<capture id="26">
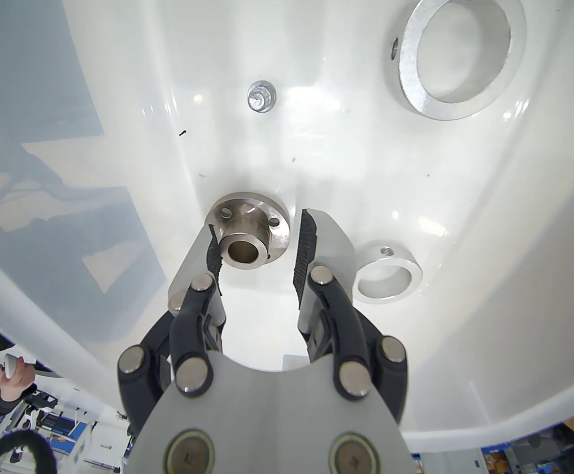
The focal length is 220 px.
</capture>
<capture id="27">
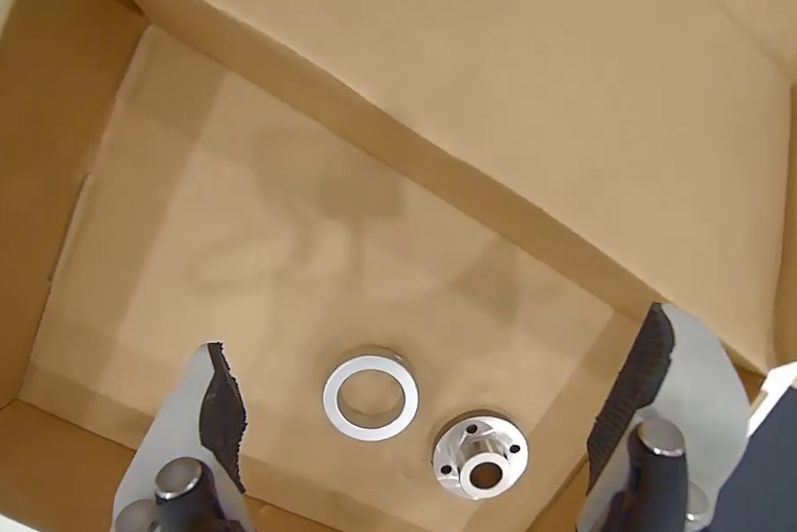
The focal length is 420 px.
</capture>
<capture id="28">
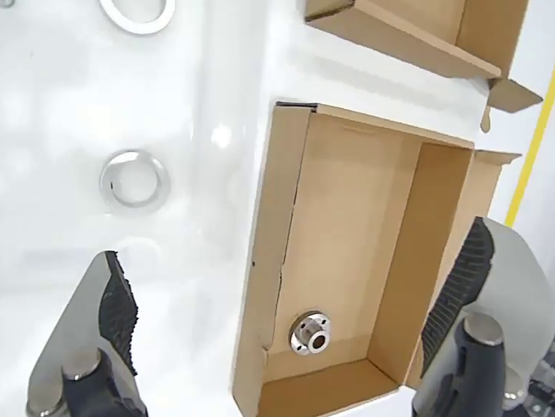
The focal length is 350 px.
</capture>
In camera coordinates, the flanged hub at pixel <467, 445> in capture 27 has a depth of 238 mm.
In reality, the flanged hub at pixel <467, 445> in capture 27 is 55 mm wide.
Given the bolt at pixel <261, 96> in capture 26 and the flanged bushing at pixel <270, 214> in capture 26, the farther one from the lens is the flanged bushing.
